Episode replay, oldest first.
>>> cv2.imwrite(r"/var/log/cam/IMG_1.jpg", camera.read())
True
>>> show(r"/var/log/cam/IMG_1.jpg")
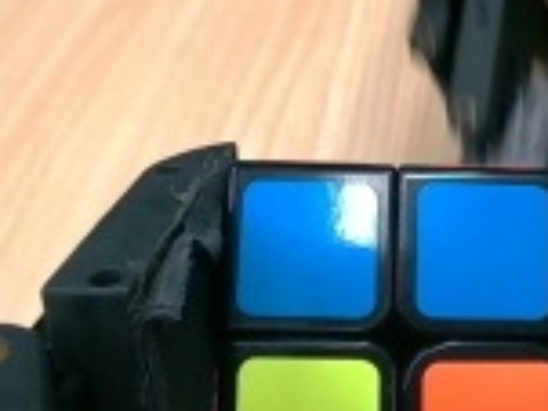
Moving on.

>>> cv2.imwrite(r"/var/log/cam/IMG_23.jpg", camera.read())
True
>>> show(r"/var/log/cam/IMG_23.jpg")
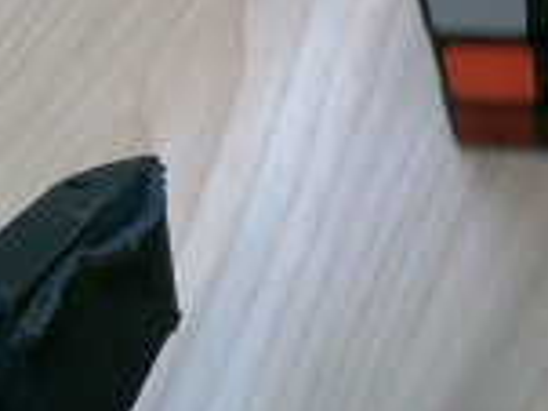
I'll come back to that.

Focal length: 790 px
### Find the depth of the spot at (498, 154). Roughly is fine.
approximately 15 cm

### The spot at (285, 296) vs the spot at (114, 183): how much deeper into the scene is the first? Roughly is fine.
approximately 6 cm

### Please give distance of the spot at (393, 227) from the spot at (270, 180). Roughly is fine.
approximately 3 cm

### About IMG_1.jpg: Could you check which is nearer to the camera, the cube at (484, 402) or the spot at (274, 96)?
the cube at (484, 402)

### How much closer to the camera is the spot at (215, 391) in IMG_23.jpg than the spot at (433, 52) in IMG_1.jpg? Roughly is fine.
3 cm

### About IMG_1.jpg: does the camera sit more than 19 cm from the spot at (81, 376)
no

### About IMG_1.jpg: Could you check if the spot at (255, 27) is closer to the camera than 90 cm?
yes

